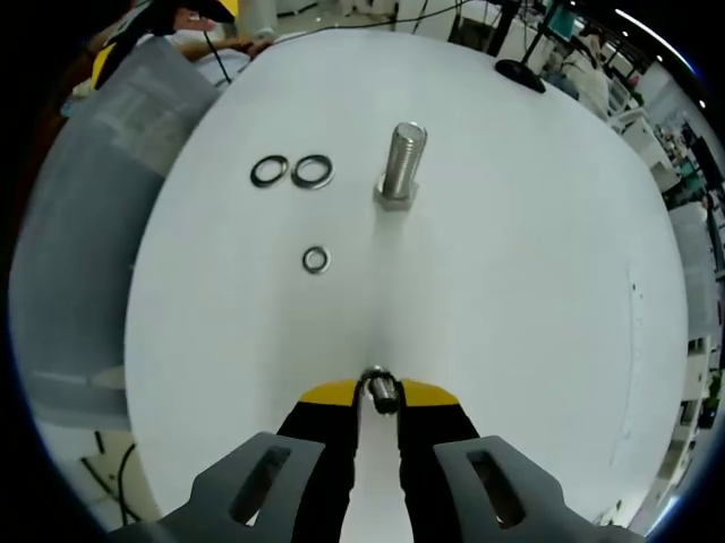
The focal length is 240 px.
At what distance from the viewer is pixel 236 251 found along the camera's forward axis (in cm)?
15.6

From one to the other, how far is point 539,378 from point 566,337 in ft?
0.153

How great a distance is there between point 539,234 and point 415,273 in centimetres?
12.7

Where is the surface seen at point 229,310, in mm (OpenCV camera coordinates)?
(-98, 24, 145)

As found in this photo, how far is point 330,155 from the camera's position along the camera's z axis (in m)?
0.180

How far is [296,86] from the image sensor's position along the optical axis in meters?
0.210

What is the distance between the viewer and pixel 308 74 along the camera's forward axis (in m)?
0.218

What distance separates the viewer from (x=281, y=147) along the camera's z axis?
18.1 centimetres

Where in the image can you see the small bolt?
(380, 388)

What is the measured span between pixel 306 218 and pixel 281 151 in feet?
0.256

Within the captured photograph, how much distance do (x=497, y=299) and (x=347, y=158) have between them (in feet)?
0.525

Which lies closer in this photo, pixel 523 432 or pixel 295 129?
pixel 523 432

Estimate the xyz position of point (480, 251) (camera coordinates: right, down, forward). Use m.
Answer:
(0.082, -0.018, 0.165)

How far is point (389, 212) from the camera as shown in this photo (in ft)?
0.553

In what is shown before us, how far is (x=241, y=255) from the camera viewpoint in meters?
0.155

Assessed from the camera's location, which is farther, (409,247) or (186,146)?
(186,146)

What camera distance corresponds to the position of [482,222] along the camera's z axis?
0.562 feet
